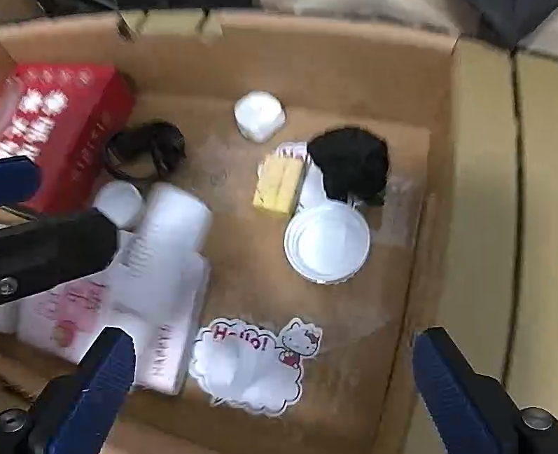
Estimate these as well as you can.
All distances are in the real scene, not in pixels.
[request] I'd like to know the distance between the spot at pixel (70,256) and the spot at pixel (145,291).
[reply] about 3.7 inches
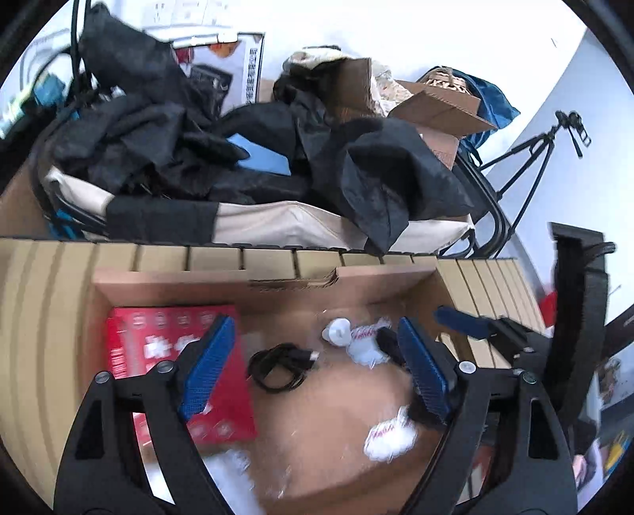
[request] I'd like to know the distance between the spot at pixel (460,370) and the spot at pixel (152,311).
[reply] about 7.5 inches
